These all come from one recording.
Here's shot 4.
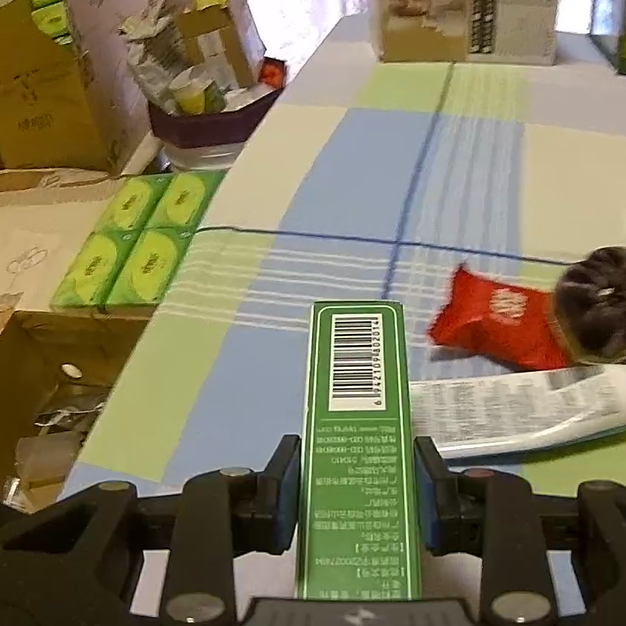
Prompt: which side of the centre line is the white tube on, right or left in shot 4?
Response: right

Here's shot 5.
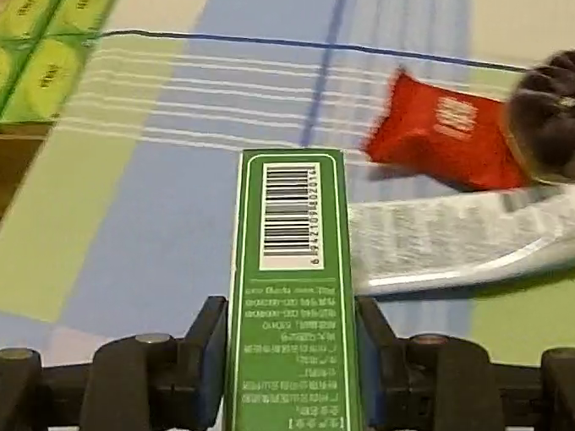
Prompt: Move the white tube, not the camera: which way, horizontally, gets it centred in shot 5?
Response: left

